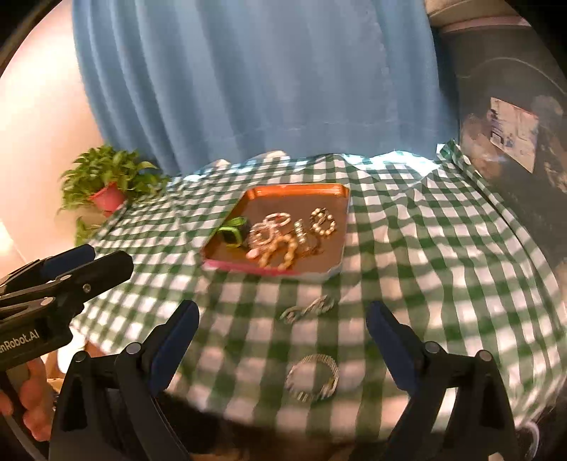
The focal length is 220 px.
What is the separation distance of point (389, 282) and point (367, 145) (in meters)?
0.410

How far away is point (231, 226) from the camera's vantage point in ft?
1.242

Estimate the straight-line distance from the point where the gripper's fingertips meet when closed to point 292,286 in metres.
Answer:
0.178

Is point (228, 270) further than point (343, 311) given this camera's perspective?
Yes

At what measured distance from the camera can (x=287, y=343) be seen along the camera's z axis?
24.2 centimetres

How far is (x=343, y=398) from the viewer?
6.88 inches

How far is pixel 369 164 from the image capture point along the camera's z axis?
548 mm

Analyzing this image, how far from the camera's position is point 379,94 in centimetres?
41.0

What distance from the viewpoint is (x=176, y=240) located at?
45.6 cm

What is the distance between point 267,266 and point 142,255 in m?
0.334

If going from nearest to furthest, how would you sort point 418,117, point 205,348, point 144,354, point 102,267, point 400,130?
point 144,354, point 102,267, point 205,348, point 418,117, point 400,130

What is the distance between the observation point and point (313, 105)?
483 mm

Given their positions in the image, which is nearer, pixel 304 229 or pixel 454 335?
pixel 454 335

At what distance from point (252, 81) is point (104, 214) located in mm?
684

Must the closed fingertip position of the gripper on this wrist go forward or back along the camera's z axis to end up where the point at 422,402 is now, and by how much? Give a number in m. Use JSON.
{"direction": "back", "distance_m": 0.087}

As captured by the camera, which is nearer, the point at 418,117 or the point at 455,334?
the point at 455,334

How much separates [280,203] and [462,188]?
45.4cm

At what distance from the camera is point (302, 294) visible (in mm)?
292

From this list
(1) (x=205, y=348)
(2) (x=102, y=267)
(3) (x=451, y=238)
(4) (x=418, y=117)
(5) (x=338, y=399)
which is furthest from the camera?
(4) (x=418, y=117)

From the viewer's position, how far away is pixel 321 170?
551 mm

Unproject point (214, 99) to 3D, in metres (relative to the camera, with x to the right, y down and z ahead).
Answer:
(-0.203, -0.423, 0.528)

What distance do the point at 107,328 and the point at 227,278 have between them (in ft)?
0.917

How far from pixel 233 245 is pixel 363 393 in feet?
1.050

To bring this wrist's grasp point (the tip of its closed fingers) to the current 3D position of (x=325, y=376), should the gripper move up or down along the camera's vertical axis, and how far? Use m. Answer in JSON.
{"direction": "down", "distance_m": 0.113}

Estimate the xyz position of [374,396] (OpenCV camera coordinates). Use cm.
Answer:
(9.4, 16.1, 16.6)

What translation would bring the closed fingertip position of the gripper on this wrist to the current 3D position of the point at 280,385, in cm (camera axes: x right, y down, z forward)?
(-0.4, 12.5, 7.4)

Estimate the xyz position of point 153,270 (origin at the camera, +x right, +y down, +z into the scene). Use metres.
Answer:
(-0.270, 0.063, 0.394)
